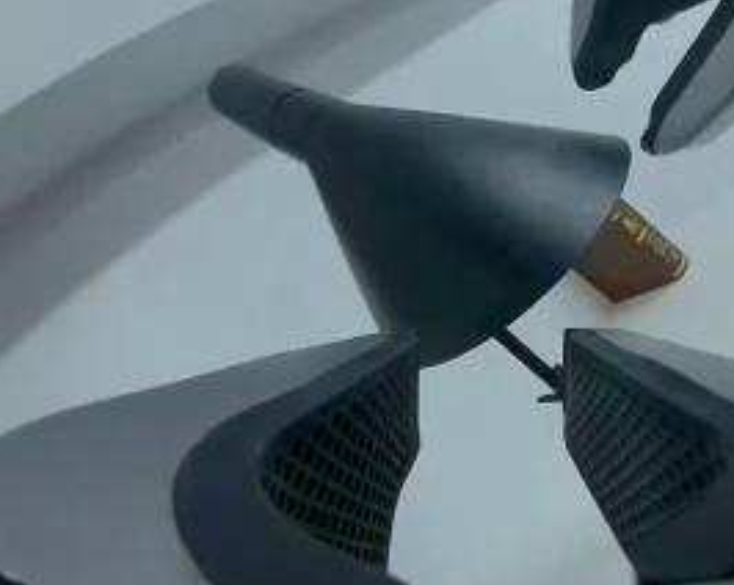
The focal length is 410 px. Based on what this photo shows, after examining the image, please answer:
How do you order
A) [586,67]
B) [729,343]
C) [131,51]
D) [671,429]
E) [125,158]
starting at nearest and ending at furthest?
[671,429] < [586,67] < [729,343] < [131,51] < [125,158]

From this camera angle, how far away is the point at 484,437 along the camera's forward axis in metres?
0.563

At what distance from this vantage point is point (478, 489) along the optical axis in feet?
1.796

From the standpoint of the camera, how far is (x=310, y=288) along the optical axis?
58.0 cm

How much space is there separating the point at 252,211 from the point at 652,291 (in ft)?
1.960

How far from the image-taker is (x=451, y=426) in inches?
22.13

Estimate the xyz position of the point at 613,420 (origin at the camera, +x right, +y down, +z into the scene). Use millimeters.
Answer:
(52, 32, 86)

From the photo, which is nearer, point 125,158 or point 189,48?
point 189,48

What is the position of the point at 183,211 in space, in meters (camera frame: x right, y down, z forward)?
(-0.253, -0.098, 0.576)

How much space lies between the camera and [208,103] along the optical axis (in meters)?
0.611

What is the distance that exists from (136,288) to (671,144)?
594 mm

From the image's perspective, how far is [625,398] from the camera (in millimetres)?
80

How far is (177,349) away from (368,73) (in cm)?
51.7

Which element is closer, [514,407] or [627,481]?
[627,481]

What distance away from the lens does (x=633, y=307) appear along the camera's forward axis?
0.580 metres

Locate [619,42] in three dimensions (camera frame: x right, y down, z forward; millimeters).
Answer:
(97, -93, 121)

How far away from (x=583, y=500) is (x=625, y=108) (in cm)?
78.8

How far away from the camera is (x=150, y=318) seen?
1.784ft

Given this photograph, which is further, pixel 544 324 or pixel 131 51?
pixel 544 324

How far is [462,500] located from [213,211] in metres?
0.493

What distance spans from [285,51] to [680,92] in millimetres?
705

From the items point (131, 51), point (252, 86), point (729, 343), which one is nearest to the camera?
point (252, 86)

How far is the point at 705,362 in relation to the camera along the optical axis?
69 millimetres
